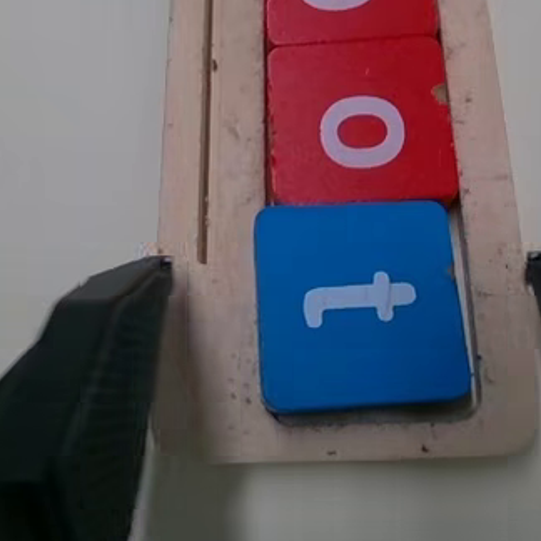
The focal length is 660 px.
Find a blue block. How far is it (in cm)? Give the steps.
Position in the image: (358, 306)
Endpoints: (358, 205), (367, 407)
Size in the image = √((367 - 358)² + (407 - 205)²) = 202 px
Physical size ≈ 2.9 cm
Distance from the camera = focal length · physical size / size in the image = 660 · 2.9 / 202 = 9.5 cm
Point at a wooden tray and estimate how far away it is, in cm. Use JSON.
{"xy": [211, 414], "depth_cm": 9.8}
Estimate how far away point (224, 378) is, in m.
0.100
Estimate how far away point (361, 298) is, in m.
0.094
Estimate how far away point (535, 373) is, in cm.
9.8
